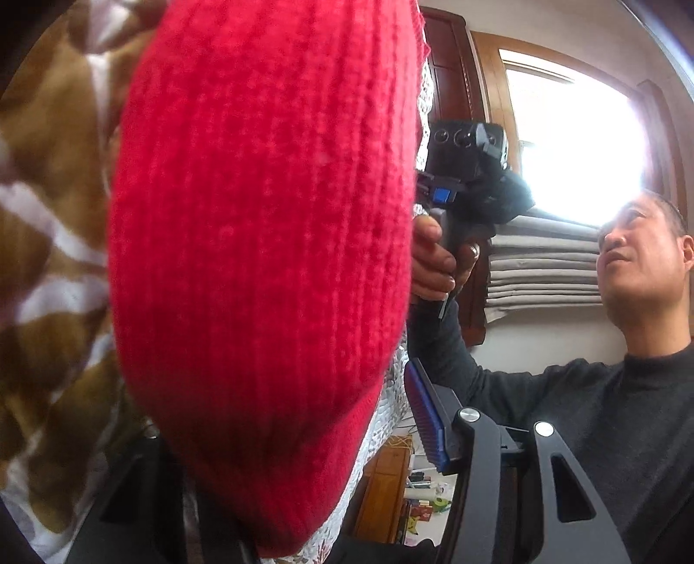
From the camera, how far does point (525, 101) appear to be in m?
0.92

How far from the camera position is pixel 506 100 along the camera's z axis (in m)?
0.91

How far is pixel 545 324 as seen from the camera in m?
1.10

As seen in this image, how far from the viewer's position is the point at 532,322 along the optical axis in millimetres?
1111

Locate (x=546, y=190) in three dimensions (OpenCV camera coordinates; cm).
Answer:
(107.9, -55.1, 105.2)

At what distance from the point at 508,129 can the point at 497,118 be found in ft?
0.25

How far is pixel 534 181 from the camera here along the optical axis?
3.460ft

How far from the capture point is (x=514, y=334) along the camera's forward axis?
3.757 feet

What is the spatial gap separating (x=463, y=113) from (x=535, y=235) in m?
0.65

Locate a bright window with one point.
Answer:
(577, 143)

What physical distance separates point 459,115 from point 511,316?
991 mm

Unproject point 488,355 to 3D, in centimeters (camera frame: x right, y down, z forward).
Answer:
(72.8, 32.2, 119.7)

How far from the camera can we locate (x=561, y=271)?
0.96 meters

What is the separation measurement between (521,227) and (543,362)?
768mm

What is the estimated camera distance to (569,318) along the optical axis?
1.07 meters
